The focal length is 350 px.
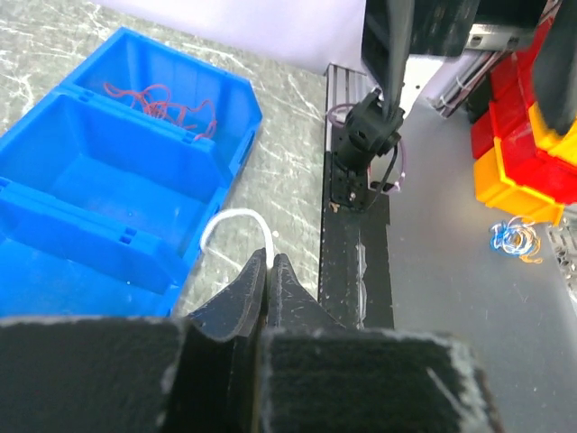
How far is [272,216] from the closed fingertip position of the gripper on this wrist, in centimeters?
41.3

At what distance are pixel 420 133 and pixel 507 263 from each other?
0.321 m

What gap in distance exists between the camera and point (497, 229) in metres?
0.669

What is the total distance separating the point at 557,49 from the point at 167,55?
50.2 centimetres

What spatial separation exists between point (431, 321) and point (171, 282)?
39.3 centimetres

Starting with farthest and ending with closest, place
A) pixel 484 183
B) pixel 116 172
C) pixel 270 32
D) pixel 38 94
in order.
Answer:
pixel 270 32 → pixel 484 183 → pixel 38 94 → pixel 116 172

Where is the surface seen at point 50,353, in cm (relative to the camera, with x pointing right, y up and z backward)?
(-2.2, -1.2, -3.2)

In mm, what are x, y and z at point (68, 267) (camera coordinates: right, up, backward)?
(-270, -60, -433)

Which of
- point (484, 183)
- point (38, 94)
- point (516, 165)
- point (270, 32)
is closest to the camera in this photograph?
point (38, 94)

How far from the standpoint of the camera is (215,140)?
1.968ft

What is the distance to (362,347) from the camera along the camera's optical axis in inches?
1.28

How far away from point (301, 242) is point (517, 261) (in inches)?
17.05

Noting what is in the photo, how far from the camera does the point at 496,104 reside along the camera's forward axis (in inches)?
30.28

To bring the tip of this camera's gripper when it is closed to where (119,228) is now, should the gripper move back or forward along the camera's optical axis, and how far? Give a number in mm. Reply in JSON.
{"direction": "forward", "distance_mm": 214}

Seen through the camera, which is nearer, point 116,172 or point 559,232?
point 116,172

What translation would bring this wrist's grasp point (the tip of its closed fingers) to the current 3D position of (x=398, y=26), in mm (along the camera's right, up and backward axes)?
(57, 105, -11)

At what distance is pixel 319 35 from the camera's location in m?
0.753

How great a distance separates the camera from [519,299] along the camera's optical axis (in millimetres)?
617

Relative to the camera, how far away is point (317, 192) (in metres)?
0.611

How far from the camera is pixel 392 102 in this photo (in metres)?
0.166

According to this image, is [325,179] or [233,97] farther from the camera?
[325,179]

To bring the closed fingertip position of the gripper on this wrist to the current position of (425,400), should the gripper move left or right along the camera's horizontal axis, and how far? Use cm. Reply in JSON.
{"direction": "right", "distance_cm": 1.8}

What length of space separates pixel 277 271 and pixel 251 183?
0.471 meters

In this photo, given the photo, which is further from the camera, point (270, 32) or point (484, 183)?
point (270, 32)

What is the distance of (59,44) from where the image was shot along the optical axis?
613 mm

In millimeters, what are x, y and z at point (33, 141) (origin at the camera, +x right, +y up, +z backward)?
(-297, 91, -409)

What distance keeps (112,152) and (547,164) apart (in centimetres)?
70.2
